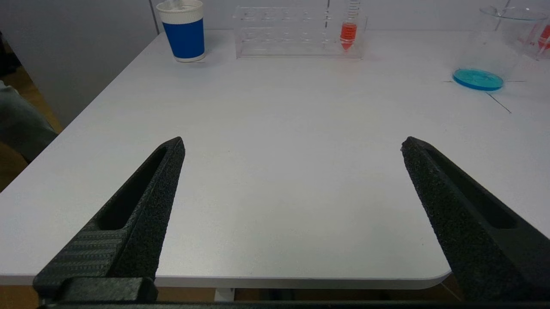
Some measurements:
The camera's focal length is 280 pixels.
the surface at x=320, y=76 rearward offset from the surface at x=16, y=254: 243 mm
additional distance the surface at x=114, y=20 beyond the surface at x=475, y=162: 392 mm
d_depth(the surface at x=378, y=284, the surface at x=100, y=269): 146 mm
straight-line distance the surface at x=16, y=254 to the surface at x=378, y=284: 290 mm
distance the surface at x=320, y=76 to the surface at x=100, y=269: 450 mm
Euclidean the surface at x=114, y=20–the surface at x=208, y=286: 738 mm
